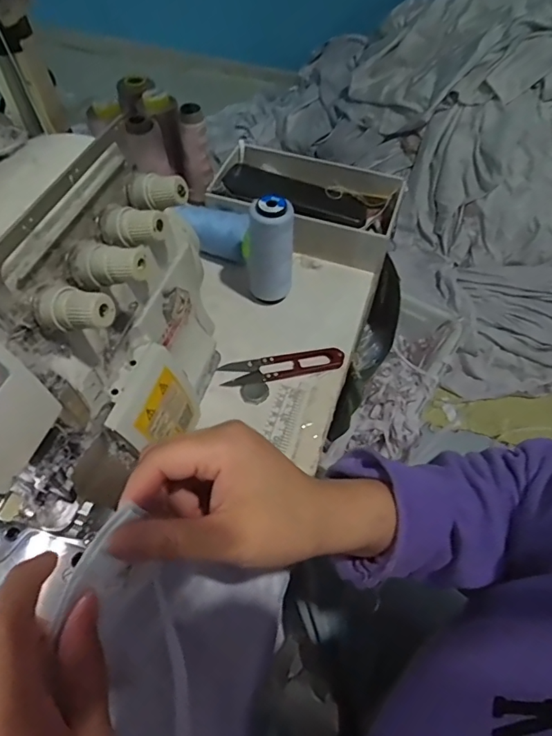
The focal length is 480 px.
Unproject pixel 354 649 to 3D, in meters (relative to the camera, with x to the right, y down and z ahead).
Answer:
(0.092, 0.330, 0.559)

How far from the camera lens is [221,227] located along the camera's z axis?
0.51 m

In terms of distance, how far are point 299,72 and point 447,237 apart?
1.12 meters

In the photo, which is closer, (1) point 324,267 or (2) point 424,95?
(1) point 324,267

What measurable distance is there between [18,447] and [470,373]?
52.99 inches

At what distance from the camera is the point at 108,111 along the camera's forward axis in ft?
1.70

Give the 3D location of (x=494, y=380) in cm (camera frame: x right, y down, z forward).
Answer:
(63.0, 3.5, 137.5)

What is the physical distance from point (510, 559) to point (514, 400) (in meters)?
1.16

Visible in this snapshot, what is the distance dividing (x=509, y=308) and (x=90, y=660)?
4.689 ft

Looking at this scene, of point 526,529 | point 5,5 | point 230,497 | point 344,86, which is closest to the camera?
point 230,497

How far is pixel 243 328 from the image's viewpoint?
485 millimetres

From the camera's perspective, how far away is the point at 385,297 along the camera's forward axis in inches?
24.70

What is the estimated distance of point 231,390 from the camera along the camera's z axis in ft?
1.46

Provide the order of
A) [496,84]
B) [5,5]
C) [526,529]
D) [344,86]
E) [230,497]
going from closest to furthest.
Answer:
[230,497], [526,529], [5,5], [496,84], [344,86]

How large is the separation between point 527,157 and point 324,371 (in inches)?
48.13

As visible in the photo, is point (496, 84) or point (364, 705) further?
point (496, 84)

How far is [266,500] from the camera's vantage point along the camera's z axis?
244 millimetres

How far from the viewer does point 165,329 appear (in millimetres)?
369

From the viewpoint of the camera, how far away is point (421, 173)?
1.51 metres

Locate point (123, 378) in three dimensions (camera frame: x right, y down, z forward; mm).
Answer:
(-102, 7, 320)

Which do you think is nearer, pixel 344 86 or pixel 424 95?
pixel 424 95

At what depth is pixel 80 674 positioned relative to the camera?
20.6 cm

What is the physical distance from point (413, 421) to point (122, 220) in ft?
2.42
